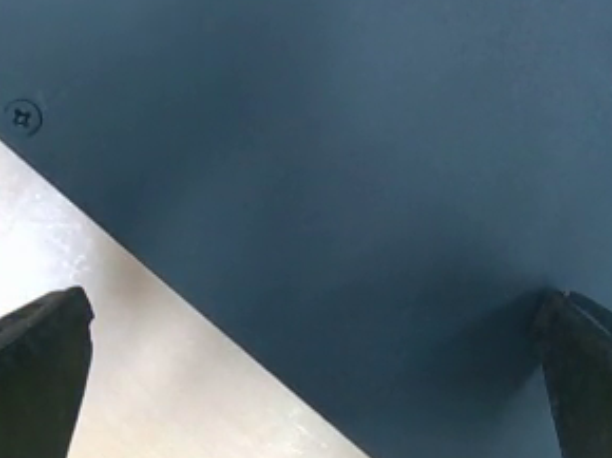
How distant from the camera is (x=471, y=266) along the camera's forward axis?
145 mm

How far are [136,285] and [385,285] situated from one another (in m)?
0.07

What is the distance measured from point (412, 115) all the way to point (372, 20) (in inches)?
0.66

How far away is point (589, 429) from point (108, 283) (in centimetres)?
11.1

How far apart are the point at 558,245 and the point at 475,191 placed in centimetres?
1.9

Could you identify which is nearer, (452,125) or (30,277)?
(452,125)

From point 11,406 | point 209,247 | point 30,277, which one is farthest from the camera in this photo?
point 30,277

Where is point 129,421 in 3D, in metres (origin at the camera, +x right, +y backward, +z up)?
(-0.042, -0.200, -0.046)

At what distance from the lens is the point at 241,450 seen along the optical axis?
204 millimetres

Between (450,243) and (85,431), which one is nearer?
(450,243)

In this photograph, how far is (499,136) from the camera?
13.8cm

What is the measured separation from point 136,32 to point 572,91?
2.83 inches

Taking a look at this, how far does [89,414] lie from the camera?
0.653ft

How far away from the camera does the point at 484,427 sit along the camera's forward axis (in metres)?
0.15

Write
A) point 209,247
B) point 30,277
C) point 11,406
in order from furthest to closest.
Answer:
point 30,277
point 209,247
point 11,406

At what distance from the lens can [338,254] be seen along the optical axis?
143mm

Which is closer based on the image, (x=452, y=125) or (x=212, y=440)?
(x=452, y=125)

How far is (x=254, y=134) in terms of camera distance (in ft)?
0.45

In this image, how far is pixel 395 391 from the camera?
0.498 ft

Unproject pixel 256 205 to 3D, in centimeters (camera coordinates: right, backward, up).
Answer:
(-0.8, -14.0, 0.4)

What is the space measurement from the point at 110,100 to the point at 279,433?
102 millimetres

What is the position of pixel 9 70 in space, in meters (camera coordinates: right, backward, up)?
(-0.046, -0.131, 0.025)

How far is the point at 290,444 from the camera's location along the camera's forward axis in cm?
20.4
